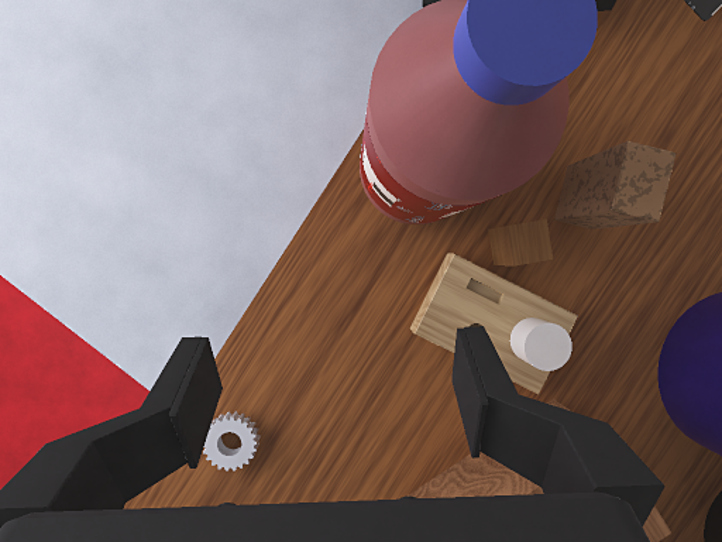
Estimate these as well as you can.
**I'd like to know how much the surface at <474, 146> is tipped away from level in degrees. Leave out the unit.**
57

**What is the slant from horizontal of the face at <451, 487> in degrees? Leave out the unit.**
90

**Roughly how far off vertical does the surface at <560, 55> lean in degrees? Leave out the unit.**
90

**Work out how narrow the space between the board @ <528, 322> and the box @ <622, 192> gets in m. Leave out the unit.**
0.05

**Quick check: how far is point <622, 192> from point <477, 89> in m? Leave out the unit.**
0.14

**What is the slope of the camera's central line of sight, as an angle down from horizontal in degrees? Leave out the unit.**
87

